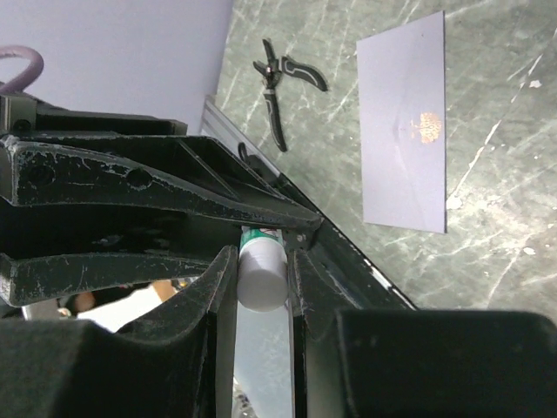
The vector from the white cap near (262, 279) to the spot at pixel (130, 55) has a length of 24.6 inches.
The vector from the spot at pixel (218, 42) to the spot at pixel (175, 21) has a length of 3.5 inches.
The vector from the spot at pixel (543, 64) to the spot at pixel (496, 245) has a length of 6.3 inches.
The vector from the spot at pixel (193, 193) to the spot at pixel (453, 103) has a length of 12.2 inches.
As far as I can tell, the white cap near (262, 279) is 5.2 inches from the camera.
Between the spot at pixel (175, 21) and the spot at pixel (453, 103), the object deeper in the scene is the spot at pixel (175, 21).
